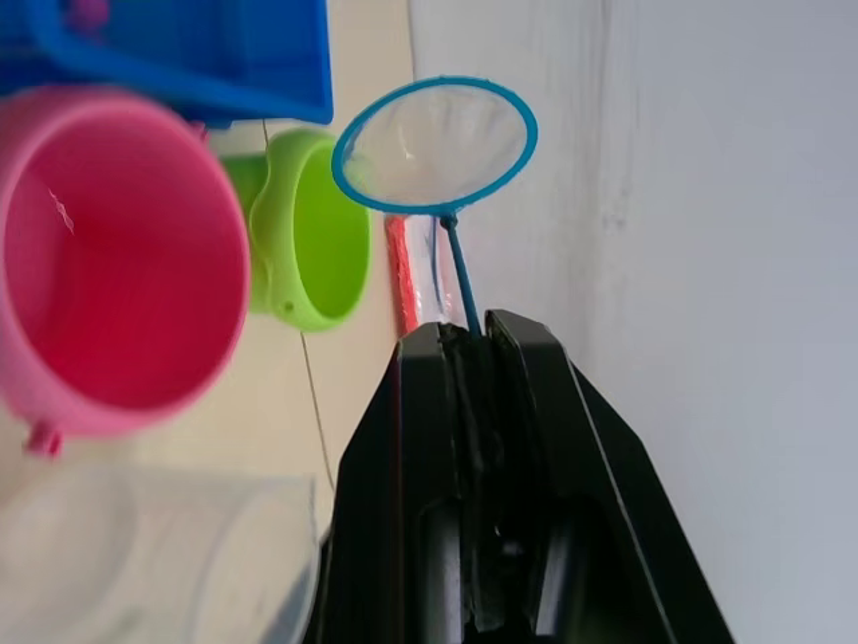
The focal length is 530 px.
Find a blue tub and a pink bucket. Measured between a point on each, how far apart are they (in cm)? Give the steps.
Blue tub: at (228, 61), depth ≈ 33.4 cm
Pink bucket: at (105, 238), depth ≈ 23.5 cm
Difference in the image plane ≈ 12.9 cm
Depth difference = 33.4 − 23.5 = 9.9 cm
Straight-line distance = √(difference in the image plane² + depth difference²) = √(12.9² + 9.9²) = 16.3 cm
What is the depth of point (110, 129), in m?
0.182
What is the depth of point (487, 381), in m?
0.075
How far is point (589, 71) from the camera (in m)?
0.673
